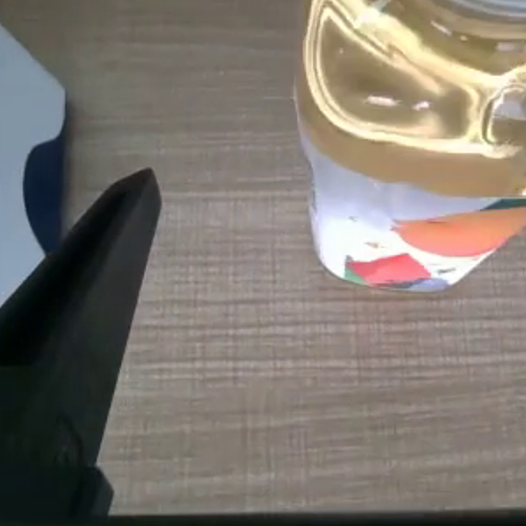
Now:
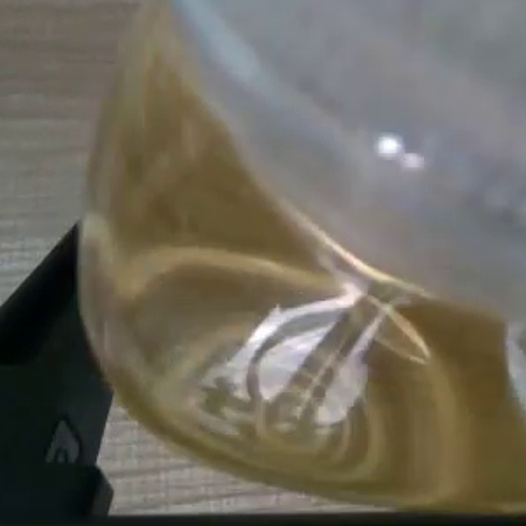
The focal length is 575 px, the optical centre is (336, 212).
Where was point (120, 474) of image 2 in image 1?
[239, 302]
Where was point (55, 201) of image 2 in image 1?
[189, 105]
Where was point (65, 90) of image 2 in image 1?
[195, 21]
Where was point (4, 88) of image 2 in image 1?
[149, 20]
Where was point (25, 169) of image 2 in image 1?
[167, 81]
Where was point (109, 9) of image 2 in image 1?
out of view
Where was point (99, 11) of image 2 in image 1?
out of view
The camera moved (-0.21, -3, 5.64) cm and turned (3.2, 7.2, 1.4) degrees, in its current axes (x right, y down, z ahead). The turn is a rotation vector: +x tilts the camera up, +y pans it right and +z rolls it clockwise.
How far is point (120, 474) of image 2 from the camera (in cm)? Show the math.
Match in image 1: (239, 302)
Lens distortion: small
Without the rotation = (239, 302) rotated by (-3.2, -7.2, -1.4) degrees = (164, 342)
Disparity in y = 342 - 474 = -132 px
Pixels from centre = 342 - 212 = 130 px
Depth = (focal length * move down - pixels from centre * move ahead) / disparity = (575 * (-3) - 130 * 5.64) / (-132) = (-1725 - 733.2) / (-132) = -2458.2 / (-132) = 18.6 cm
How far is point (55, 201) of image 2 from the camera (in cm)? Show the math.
Match in image 1: (189, 105)
Lens distortion: small
Without the rotation = (189, 105) rotated by (-3.2, -7.2, -1.4) degrees = (108, 139)
Disparity in y = 139 - 201 = -62 px
Pixels from centre = 139 - 212 = -73 px
Depth = (focal length * move down - pixels from centre * move ahead) / disparity = (575 * (-3) - (-73) * 5.64) / (-62) = (-1725 - (-411.72)) / (-62) = -1313.28 / (-62) = 21.2 cm
